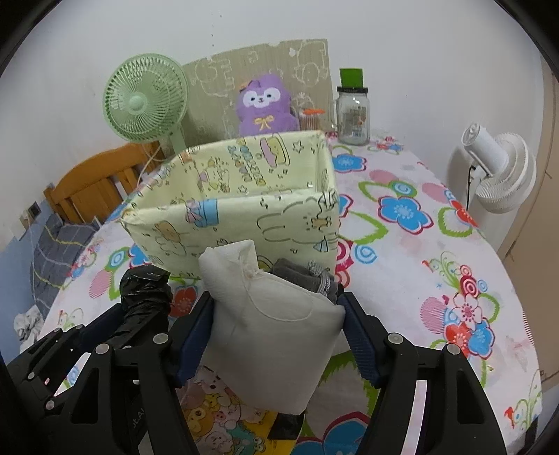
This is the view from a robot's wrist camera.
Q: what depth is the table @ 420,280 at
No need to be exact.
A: 18cm
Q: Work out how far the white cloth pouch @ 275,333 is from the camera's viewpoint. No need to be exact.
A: 9cm
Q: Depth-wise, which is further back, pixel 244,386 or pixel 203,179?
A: Pixel 203,179
